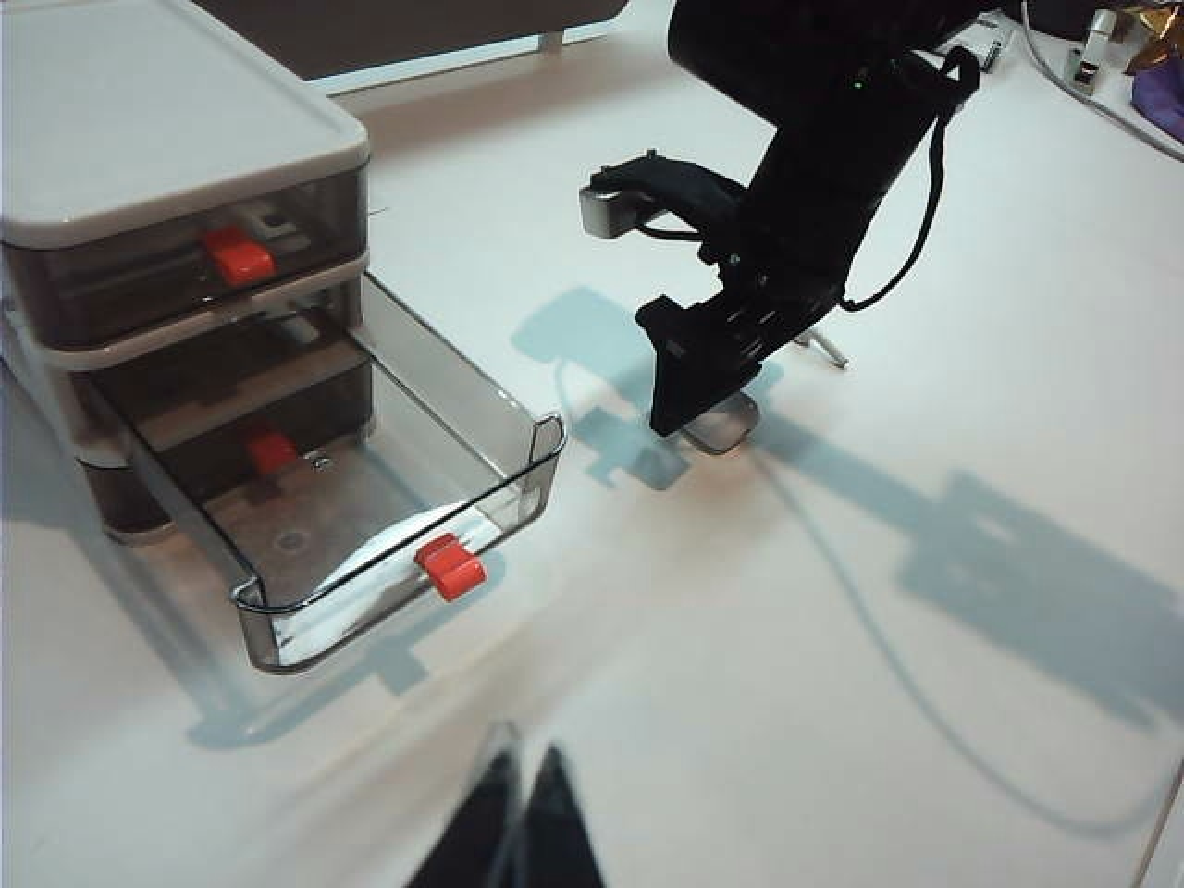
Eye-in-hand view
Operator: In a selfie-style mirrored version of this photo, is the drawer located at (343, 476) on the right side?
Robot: yes
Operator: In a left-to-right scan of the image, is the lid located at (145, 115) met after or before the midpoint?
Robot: before
